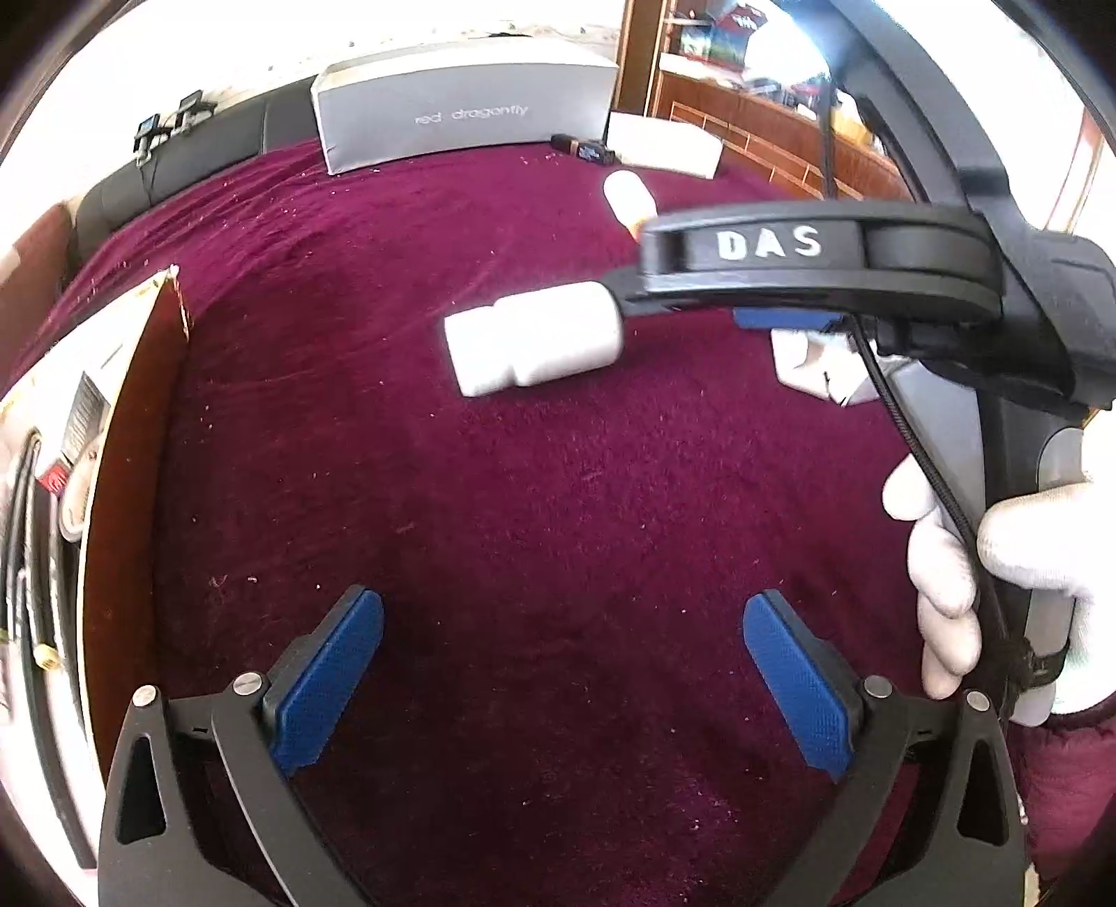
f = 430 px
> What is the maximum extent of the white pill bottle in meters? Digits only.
0.061
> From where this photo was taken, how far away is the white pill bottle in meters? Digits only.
0.137
